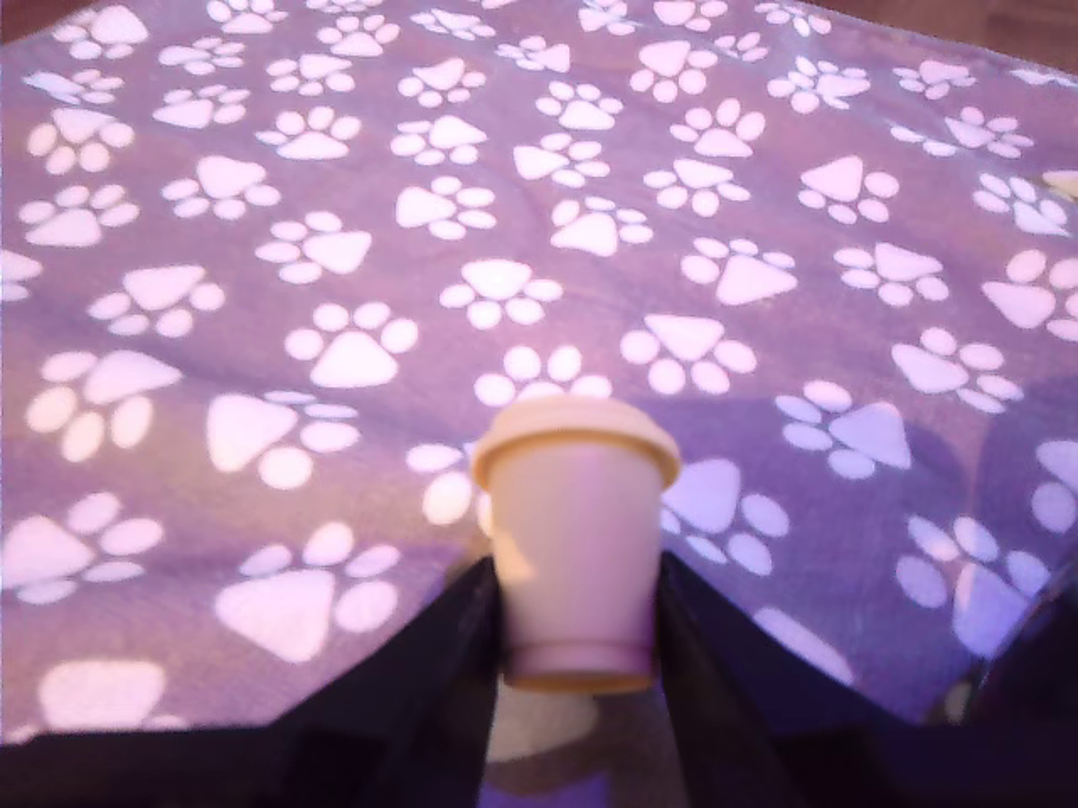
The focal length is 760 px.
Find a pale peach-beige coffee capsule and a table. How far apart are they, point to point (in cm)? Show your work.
Pale peach-beige coffee capsule: pixel (573, 541), depth ≈ 11.3 cm
Table: pixel (339, 253), depth ≈ 22.4 cm
Gap across the image ≈ 9.0 cm
Depth gap = 22.4 - 11.3 = 11.1 cm
Straight-line distance = sqrt(gap across the image^2 + depth gap^2) = sqrt(9.0^2 + 11.1^2) = 14.3 cm
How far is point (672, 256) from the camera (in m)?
0.228
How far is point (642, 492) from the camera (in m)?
0.119
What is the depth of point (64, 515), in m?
0.161
